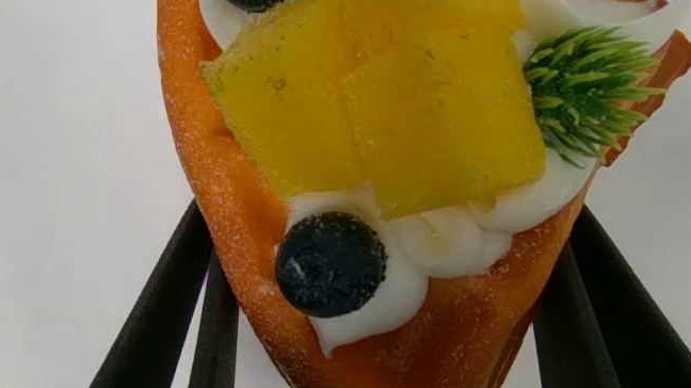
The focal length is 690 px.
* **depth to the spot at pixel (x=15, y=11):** 20.8 centimetres
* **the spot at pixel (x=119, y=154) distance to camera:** 19.9 centimetres
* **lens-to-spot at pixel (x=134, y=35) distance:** 20.9 centimetres
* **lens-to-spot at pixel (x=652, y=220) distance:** 20.4 centimetres
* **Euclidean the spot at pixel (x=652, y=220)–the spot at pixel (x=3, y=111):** 19.3 centimetres
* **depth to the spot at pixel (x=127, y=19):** 21.0 centimetres
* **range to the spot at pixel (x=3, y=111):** 20.0 centimetres
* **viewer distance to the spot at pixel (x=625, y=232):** 20.3 centimetres
